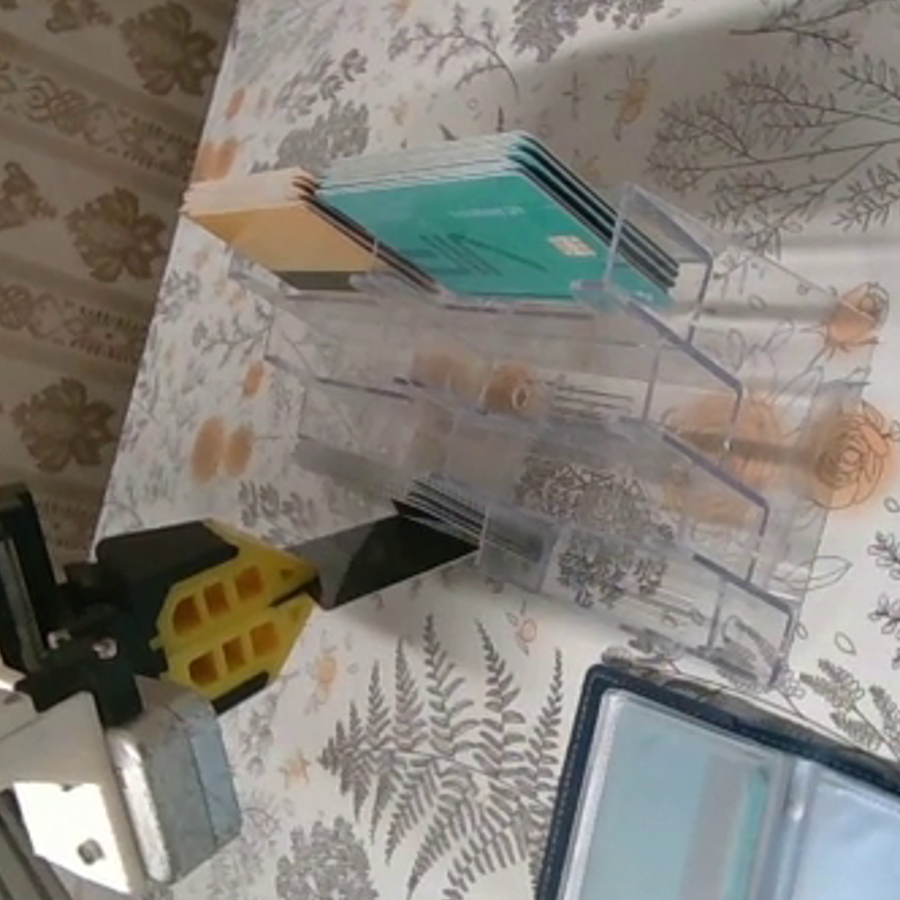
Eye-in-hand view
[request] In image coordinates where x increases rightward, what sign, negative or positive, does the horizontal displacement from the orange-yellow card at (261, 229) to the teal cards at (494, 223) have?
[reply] positive
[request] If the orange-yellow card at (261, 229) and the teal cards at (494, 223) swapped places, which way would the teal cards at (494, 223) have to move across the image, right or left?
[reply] left
